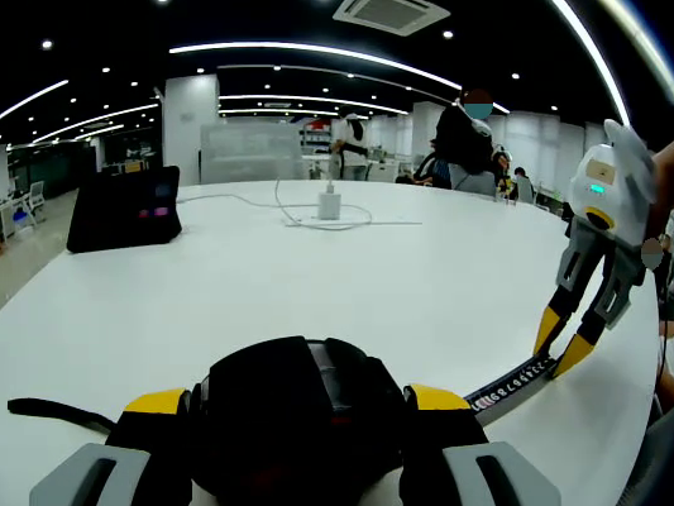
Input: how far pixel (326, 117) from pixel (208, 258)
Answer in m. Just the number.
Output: 5.82
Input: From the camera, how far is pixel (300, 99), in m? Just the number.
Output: 5.09
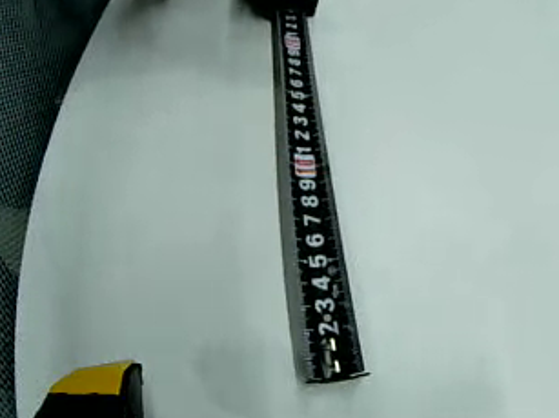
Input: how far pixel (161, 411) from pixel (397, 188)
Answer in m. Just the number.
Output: 0.16
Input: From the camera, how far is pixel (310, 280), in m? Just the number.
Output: 0.16
